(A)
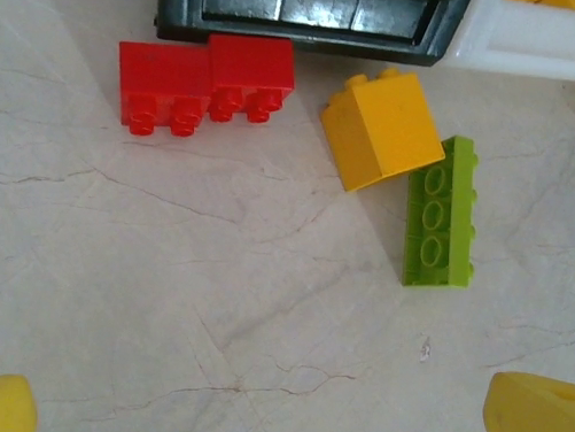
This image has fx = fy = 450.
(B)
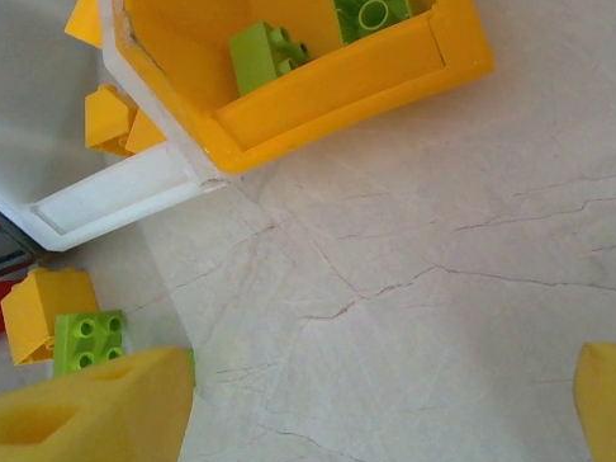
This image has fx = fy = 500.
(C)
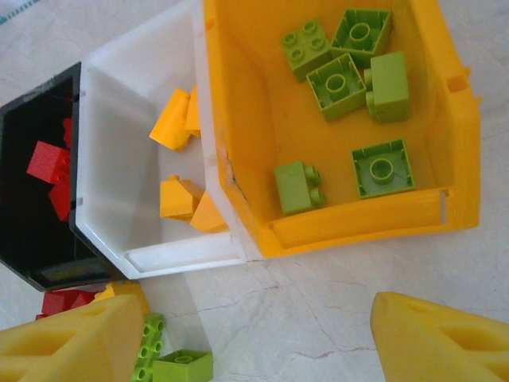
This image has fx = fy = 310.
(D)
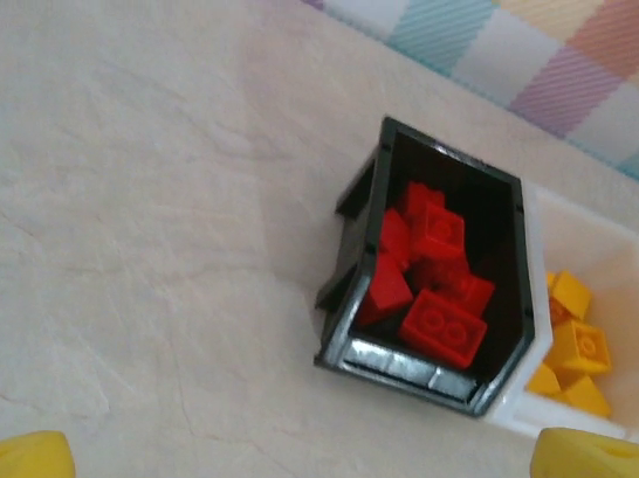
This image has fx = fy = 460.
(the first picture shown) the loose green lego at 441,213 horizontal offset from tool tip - right by 7.8 cm
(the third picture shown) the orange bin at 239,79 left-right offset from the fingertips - left by 1.0 cm
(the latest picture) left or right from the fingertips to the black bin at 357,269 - right
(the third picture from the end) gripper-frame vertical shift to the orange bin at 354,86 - up by 2.3 cm
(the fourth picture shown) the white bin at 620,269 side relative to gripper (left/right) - right
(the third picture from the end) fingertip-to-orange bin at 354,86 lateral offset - left by 0.9 cm
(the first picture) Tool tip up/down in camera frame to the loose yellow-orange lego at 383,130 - up
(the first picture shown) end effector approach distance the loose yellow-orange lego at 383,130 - 10.8 cm
